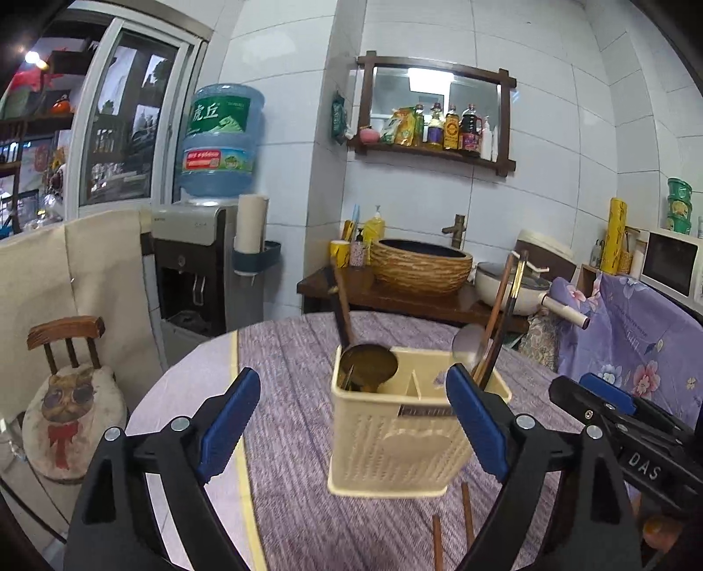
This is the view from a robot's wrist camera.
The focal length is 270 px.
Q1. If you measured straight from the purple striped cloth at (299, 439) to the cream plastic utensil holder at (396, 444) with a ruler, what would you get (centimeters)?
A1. Best guess: 15.8 centimeters.

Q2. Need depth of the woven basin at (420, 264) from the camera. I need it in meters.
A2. 0.802 meters or so.

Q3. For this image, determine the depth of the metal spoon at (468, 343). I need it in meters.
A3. Roughly 0.224 meters.

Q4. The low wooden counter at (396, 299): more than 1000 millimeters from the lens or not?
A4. no

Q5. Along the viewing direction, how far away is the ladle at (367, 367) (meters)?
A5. The ladle at (367, 367) sits about 0.207 meters away.

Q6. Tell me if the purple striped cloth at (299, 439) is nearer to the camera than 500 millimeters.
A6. yes

